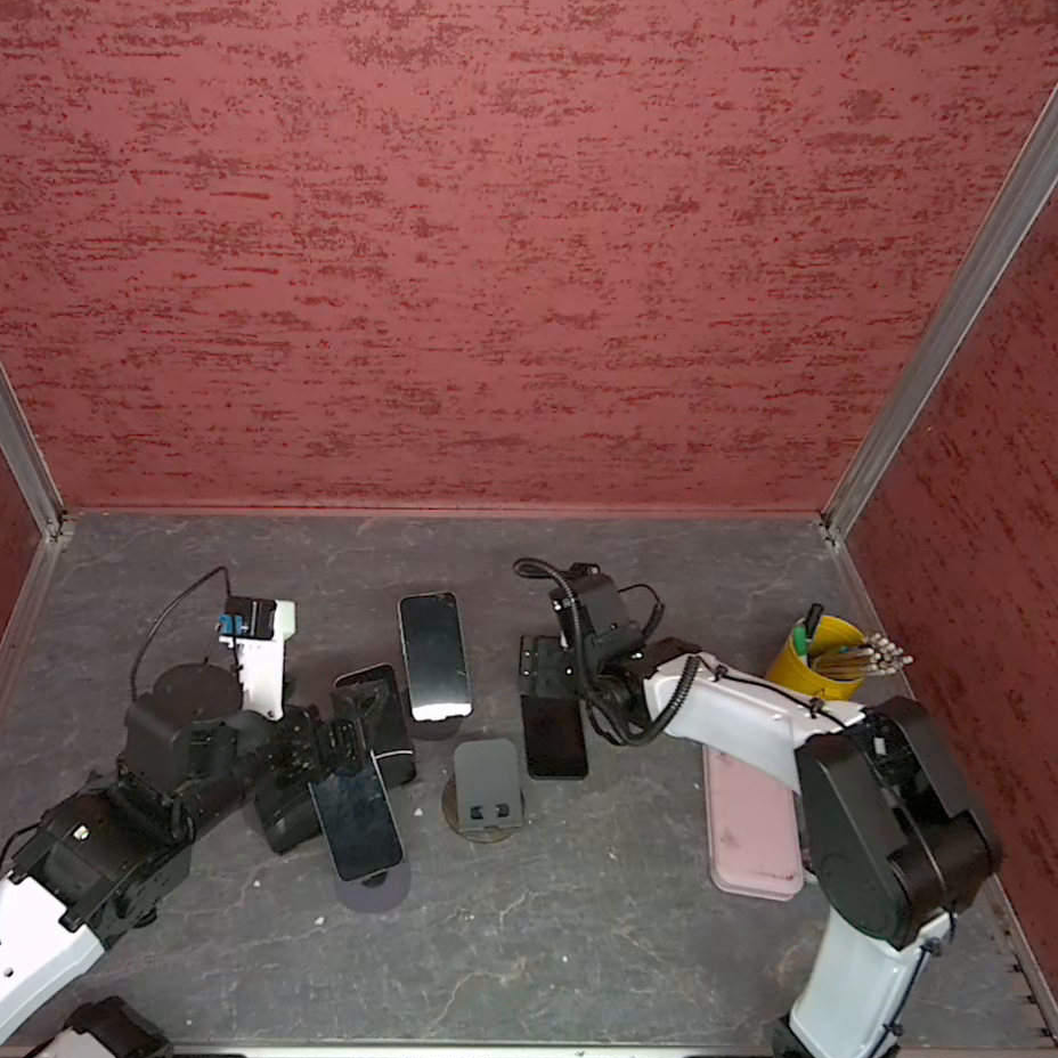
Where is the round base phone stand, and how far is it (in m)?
(380, 890), 0.879 m
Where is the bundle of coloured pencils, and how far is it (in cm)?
(877, 656), 86.4 cm
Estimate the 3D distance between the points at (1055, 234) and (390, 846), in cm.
94.3
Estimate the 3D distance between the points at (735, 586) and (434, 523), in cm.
43.7
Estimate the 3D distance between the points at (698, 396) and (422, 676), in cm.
54.0
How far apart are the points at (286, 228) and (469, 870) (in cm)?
73.6
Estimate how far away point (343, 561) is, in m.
1.18
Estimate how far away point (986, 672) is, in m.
0.96
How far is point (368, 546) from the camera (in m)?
1.20
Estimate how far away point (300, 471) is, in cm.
120.8
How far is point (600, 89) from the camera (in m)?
0.81
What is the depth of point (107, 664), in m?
1.06
